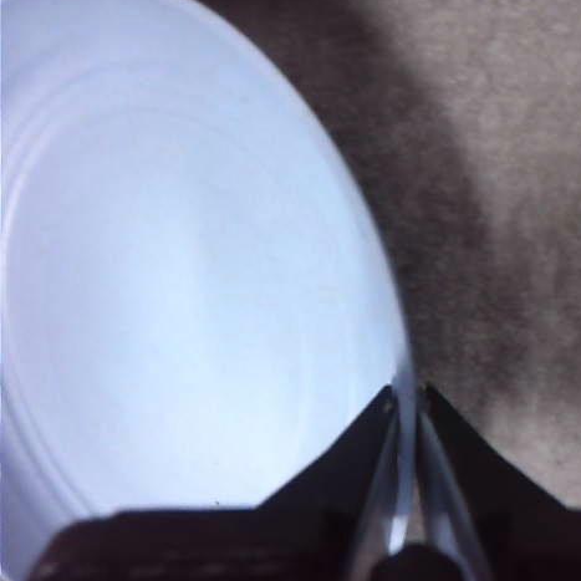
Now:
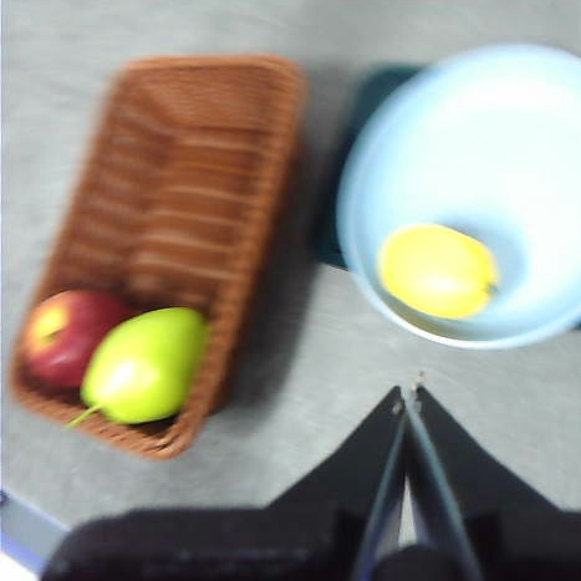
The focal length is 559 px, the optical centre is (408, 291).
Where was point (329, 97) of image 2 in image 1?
out of view
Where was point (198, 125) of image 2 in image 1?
out of view
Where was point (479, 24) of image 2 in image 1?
out of view
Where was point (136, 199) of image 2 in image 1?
out of view
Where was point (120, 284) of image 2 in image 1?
out of view
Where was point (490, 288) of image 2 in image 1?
out of view
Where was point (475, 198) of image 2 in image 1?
out of view
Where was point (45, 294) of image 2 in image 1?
out of view
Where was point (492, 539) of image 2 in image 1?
on the gripper
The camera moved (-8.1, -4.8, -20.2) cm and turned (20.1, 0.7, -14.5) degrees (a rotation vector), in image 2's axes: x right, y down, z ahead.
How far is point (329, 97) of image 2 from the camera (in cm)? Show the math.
In image 1: out of view, so can't triangulate
Depth ≈ 46.1 cm
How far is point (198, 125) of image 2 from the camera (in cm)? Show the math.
In image 1: out of view, so can't triangulate
Depth ≈ 49.0 cm
